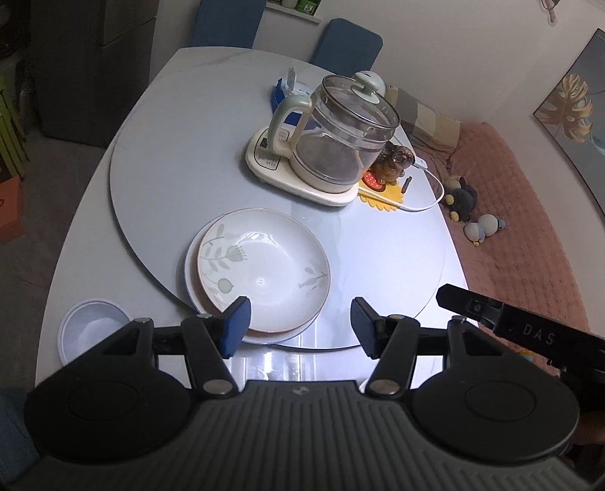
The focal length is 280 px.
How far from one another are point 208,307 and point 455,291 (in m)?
0.275

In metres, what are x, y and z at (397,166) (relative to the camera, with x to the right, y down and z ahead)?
(0.221, -0.165, 0.617)

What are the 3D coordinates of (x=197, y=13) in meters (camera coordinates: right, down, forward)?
(-0.542, -1.178, 1.068)

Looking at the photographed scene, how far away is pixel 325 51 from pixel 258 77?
0.902 meters

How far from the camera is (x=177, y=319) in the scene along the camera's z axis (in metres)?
0.360

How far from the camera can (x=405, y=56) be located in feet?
4.811

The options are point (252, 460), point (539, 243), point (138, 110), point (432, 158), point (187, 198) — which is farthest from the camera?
point (432, 158)

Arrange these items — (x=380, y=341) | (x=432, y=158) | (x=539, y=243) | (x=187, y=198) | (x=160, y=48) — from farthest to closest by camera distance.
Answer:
(x=432, y=158), (x=160, y=48), (x=539, y=243), (x=187, y=198), (x=380, y=341)

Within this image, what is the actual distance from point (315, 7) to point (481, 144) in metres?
1.434

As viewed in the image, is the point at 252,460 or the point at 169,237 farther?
the point at 169,237

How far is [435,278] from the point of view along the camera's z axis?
570mm

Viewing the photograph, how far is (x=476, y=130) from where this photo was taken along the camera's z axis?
67.51 inches

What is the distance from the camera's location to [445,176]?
5.607 feet

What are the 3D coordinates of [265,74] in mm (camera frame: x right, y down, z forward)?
(-116, -527, 804)

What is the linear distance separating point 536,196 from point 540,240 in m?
0.312

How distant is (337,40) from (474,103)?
3.781 feet

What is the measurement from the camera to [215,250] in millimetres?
379

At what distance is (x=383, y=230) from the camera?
583 millimetres

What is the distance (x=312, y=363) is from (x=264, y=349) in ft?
0.255

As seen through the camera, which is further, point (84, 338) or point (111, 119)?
point (111, 119)

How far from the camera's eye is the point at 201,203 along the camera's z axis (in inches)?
17.85

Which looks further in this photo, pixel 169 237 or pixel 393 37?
pixel 393 37

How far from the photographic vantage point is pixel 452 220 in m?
1.444
